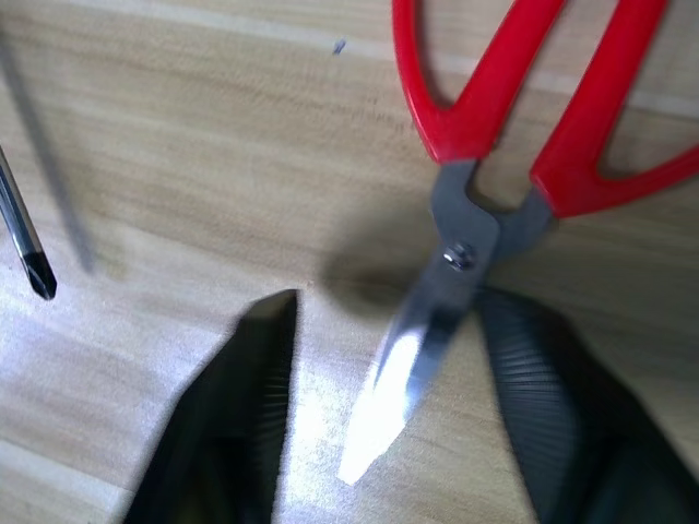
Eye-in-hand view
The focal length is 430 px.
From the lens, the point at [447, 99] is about 9.8 cm away.
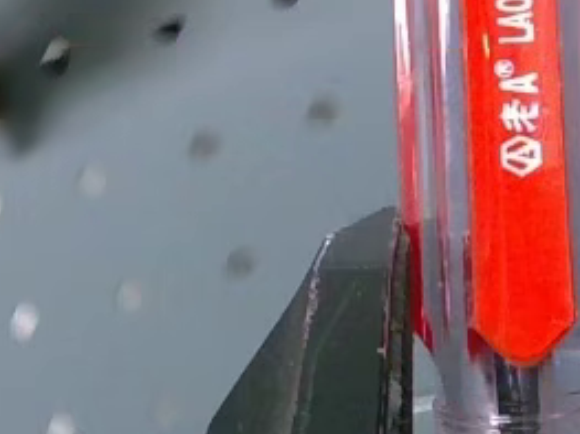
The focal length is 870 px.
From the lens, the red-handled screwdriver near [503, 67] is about 8.6 cm away.
